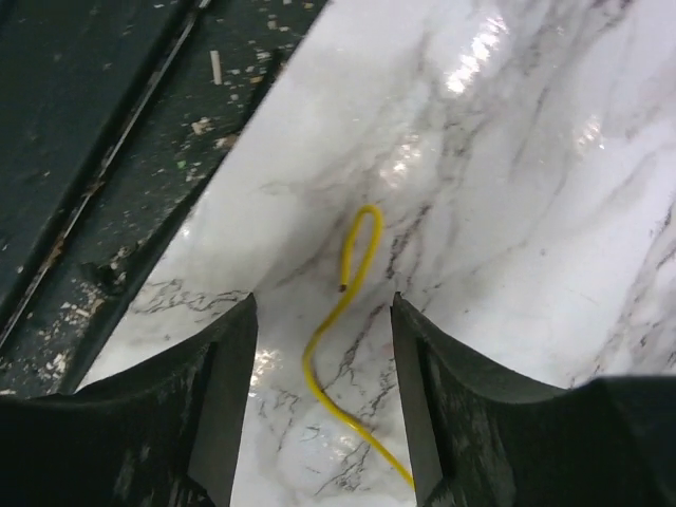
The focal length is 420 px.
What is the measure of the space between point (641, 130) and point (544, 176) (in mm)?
38

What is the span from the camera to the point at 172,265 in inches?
5.81

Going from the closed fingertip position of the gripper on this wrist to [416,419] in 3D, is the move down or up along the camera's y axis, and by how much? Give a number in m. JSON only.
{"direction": "down", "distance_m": 0.023}

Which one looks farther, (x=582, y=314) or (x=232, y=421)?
(x=582, y=314)

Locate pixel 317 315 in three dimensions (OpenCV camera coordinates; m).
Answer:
(-0.009, 0.022, 0.156)

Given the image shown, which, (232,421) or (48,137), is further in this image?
(48,137)

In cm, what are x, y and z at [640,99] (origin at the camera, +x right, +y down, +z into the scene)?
(10.5, -5.4, 14.3)

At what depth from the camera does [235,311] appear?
134mm

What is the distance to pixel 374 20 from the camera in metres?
0.13

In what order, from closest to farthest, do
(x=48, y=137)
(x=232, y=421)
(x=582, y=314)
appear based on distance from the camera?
1. (x=232, y=421)
2. (x=48, y=137)
3. (x=582, y=314)

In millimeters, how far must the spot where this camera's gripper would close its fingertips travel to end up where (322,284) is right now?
10

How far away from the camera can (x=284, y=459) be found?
0.561 feet

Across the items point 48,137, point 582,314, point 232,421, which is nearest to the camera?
point 232,421

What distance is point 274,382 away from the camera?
0.16m

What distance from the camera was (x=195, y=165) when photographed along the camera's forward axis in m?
0.15

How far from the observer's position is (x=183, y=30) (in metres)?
0.14

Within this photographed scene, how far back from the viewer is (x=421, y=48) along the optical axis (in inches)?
5.30

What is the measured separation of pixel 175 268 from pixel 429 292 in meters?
0.09

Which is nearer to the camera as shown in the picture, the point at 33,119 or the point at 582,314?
the point at 33,119

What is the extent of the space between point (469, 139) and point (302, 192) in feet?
0.20

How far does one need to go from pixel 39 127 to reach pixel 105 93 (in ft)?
0.08

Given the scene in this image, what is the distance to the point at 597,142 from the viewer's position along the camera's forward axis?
0.15 meters

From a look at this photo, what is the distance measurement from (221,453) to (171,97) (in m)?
0.12

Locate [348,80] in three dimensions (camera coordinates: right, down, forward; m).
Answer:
(0.002, -0.057, 0.136)

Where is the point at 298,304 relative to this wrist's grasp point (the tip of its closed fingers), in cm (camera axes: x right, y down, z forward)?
(-1.0, -0.1, 0.5)

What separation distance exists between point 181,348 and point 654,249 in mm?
171

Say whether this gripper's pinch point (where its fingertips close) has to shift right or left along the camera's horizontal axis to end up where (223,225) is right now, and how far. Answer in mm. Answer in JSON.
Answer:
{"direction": "left", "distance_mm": 35}
